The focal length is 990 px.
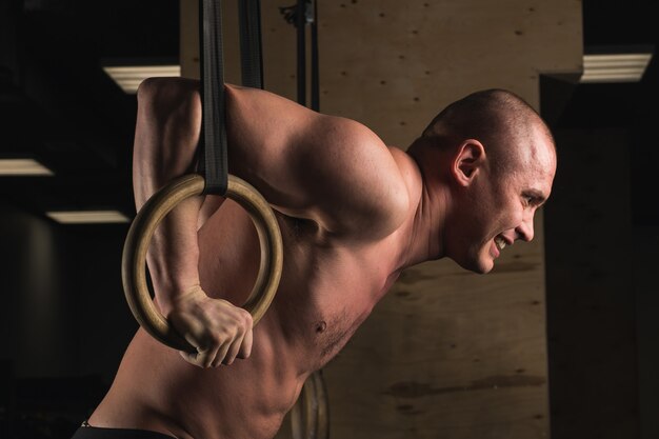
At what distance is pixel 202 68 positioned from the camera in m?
1.10

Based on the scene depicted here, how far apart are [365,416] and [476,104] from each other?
165cm

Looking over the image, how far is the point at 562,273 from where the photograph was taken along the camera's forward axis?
19.6ft

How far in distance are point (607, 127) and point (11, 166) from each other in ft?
14.9

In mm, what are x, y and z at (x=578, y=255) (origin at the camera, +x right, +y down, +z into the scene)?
(1538, 221, 6105)

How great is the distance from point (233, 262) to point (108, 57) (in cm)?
415

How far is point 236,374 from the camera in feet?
4.48

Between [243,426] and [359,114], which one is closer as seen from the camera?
[243,426]

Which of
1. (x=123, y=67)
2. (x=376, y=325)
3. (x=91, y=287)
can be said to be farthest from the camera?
(x=91, y=287)

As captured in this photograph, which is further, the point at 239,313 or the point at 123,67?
the point at 123,67

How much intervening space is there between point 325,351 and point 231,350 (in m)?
0.38

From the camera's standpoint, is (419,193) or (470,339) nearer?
(419,193)

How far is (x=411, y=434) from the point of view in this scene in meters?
2.97

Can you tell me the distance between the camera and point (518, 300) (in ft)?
9.82

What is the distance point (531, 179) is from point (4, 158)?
21.5 ft

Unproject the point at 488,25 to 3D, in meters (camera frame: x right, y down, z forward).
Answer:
(0.50, -0.61, 3.11)

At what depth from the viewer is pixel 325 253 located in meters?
1.34

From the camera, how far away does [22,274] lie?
385 inches

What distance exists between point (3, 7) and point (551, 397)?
150 inches

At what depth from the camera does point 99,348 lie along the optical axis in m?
12.0

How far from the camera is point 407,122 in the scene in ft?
10.0

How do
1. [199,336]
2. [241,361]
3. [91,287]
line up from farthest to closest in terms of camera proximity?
1. [91,287]
2. [241,361]
3. [199,336]

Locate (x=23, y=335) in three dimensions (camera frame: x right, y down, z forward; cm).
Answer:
(-310, 117, 1001)
